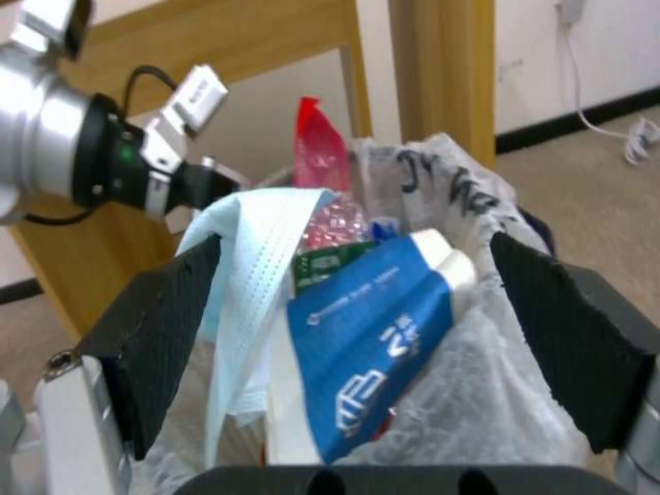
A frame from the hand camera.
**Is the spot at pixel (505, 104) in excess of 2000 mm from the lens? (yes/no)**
no

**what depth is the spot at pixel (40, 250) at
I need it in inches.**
20.3 in

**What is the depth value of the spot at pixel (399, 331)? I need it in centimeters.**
19.3 cm

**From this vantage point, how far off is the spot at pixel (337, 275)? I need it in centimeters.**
22.7 cm

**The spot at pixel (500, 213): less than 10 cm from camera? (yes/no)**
no

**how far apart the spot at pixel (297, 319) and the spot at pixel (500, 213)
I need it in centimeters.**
14.4 cm

